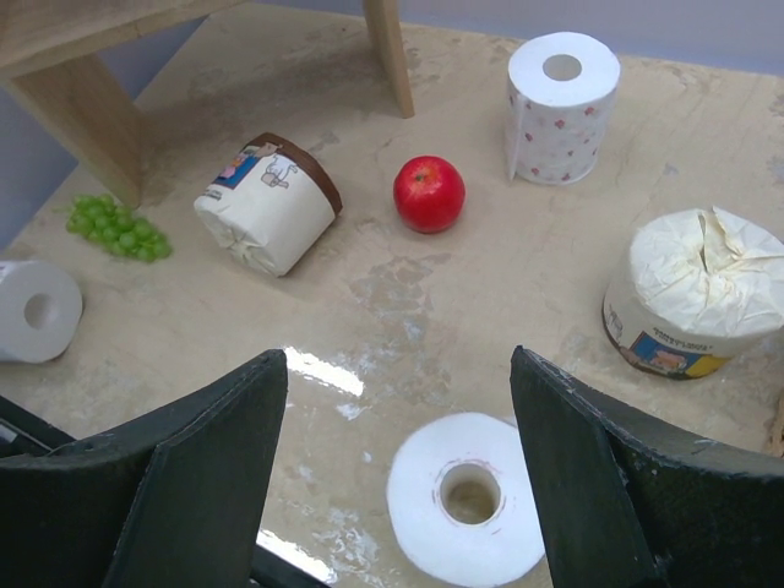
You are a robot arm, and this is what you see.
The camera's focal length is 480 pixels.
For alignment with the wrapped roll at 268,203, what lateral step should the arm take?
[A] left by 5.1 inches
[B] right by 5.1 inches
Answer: A
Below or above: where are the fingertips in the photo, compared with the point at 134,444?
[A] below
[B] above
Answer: B
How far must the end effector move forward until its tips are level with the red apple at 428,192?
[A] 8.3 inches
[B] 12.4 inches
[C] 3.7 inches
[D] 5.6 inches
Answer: B
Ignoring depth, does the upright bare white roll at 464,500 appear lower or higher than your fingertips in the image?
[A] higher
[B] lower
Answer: B
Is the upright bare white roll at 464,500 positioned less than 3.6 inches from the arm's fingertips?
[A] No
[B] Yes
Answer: A
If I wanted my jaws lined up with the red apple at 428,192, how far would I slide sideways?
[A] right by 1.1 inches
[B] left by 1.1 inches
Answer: A
